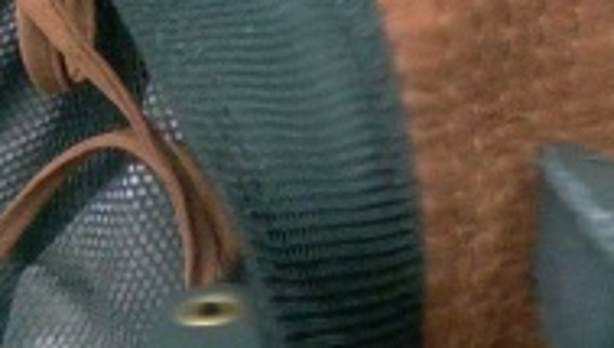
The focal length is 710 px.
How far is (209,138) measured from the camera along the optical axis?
0.09 m

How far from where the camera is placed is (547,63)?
87mm

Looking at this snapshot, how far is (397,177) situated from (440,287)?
15 millimetres

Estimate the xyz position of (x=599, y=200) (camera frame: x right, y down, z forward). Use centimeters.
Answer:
(3.3, 0.3, 7.7)

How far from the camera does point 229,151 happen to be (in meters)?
0.09

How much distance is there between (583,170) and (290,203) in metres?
0.04

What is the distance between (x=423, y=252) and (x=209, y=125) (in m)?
0.03

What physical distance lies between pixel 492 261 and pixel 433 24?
3.0cm

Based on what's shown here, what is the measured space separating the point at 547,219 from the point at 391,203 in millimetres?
21

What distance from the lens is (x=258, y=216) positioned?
8.4 centimetres

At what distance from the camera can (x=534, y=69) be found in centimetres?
8.6

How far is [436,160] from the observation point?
81 mm

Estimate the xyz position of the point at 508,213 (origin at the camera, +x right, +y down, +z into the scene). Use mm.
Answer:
(25, 5, 87)

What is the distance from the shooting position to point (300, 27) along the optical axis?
0.272 ft

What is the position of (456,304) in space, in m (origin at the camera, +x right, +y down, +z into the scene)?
(0.018, 0.016, 0.084)

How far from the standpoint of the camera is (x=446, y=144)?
81 millimetres

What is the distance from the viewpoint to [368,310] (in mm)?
82
